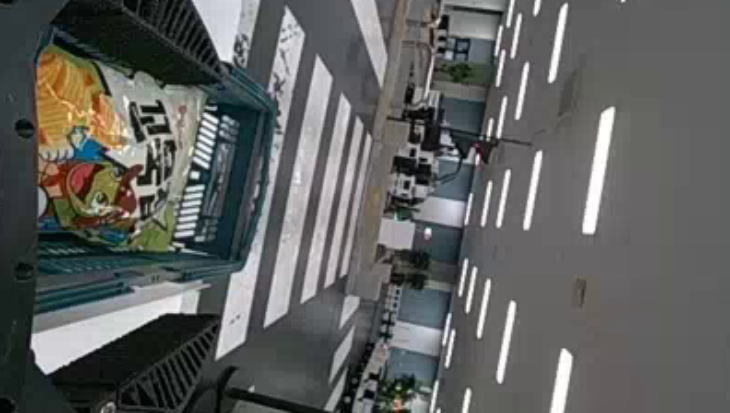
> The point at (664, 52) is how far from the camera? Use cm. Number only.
311.7
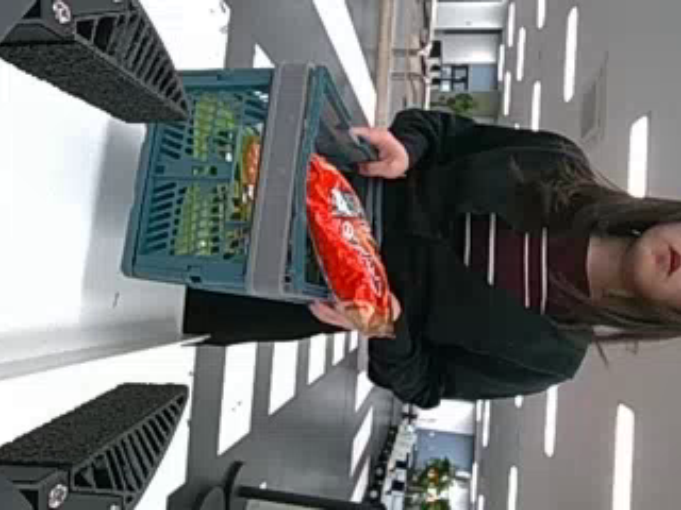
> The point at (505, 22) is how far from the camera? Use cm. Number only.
937.9
